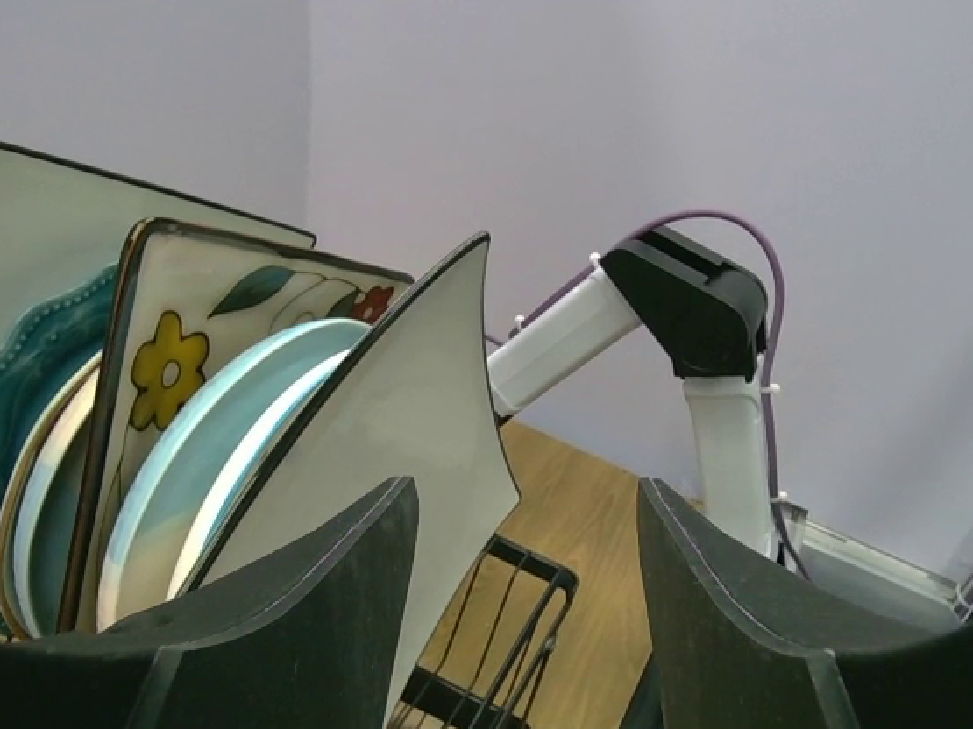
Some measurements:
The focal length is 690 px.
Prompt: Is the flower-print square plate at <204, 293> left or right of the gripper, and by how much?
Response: Looks like 13.4 centimetres to the left.

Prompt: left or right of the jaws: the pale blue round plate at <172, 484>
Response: Left for the pale blue round plate at <172, 484>.

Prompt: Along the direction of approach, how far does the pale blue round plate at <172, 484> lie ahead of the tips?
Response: 5.6 centimetres ahead.

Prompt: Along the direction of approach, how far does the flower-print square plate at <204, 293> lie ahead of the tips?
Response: The flower-print square plate at <204, 293> is 12.9 centimetres ahead.

